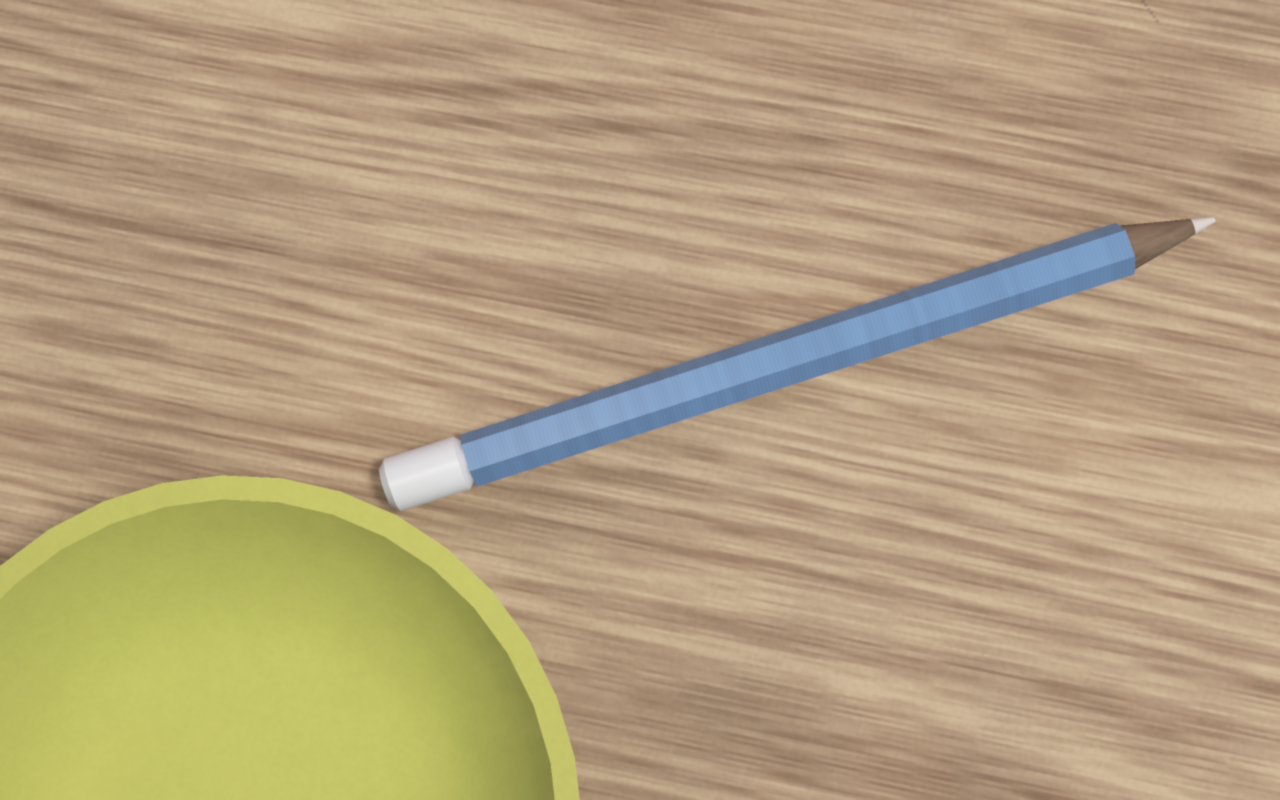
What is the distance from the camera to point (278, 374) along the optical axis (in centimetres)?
26.6

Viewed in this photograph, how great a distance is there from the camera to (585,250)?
0.874 feet

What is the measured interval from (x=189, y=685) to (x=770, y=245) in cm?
9.9

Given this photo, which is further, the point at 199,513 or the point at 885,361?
the point at 885,361

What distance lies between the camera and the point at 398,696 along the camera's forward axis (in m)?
0.255

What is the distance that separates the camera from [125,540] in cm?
24.4

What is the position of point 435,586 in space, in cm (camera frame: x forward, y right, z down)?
(24.0, -2.6, 2.3)

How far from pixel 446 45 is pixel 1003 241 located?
83 millimetres

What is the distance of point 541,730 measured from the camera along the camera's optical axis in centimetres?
23.4

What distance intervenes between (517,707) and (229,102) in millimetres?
97

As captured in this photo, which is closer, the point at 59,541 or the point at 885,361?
the point at 59,541

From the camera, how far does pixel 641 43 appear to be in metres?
0.270

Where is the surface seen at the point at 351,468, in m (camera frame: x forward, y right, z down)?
(0.264, -0.040, 0.009)

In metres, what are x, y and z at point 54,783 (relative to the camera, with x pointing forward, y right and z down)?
(0.253, -0.077, 0.051)

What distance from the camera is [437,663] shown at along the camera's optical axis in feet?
0.820

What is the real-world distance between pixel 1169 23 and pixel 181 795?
0.171 m

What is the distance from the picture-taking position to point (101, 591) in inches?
9.78

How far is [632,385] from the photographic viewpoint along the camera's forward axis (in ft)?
0.845

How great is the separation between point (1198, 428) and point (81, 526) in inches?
5.78

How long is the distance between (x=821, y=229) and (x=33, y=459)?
114 mm
